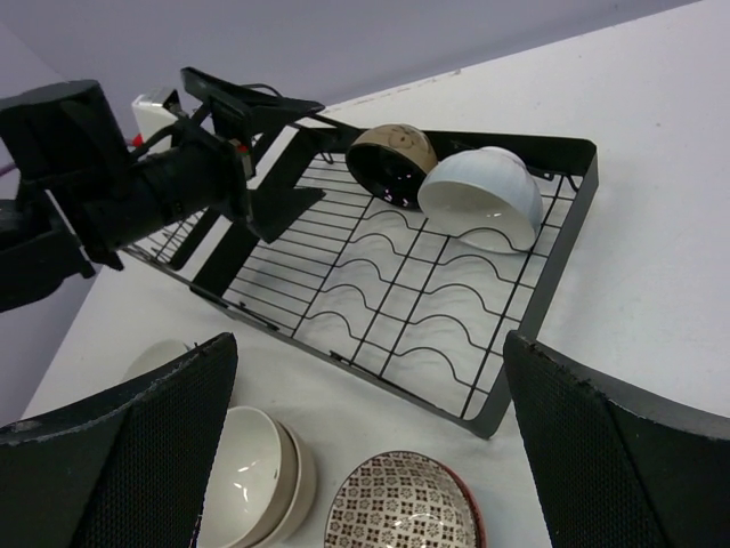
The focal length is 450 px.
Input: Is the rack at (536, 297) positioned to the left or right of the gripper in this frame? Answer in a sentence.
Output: Relative to the gripper, the rack at (536, 297) is on the right.
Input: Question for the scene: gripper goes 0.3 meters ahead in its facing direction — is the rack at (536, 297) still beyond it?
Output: no
